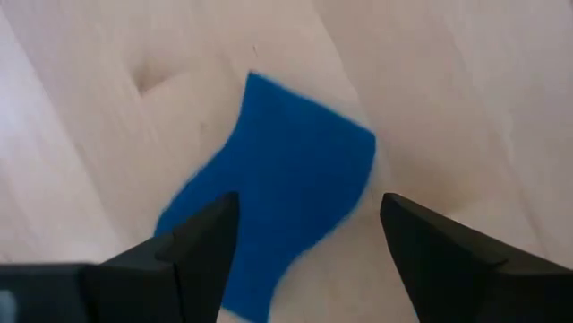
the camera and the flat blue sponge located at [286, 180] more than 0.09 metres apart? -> yes
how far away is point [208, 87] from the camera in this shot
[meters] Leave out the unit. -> 0.138
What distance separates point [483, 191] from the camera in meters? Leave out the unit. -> 0.128
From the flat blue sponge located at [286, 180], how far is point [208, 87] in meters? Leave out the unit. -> 0.058
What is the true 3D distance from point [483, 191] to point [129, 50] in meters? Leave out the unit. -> 0.177
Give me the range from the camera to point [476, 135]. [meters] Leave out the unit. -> 0.126
